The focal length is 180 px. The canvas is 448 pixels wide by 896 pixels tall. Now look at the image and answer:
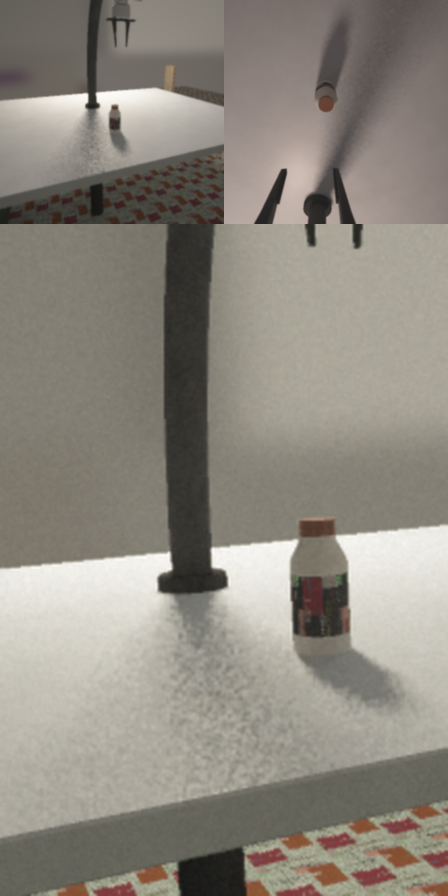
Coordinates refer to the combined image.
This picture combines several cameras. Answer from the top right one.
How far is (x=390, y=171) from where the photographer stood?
546 mm

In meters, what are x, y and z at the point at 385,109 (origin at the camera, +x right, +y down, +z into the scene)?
(0.125, -0.007, 0.471)

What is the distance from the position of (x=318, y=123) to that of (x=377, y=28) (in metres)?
0.262

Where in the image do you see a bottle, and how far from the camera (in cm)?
[325,96], 34.0 cm

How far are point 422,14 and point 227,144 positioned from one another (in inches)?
22.44

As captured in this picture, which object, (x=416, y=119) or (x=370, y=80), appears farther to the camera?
(x=416, y=119)

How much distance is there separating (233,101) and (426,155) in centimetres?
54.4

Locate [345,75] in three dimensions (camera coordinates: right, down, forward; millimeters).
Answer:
(21, -87, 432)

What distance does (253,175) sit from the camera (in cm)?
52.1

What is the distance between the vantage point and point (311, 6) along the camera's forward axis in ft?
1.226

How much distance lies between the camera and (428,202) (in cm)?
60.1

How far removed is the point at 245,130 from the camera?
1.527ft

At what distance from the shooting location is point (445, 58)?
435 mm

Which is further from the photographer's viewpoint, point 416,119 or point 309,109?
point 416,119

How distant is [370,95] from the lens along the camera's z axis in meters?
0.455

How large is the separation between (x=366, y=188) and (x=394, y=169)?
10.4 centimetres

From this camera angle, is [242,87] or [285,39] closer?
[285,39]

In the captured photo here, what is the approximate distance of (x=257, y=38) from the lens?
0.387 meters
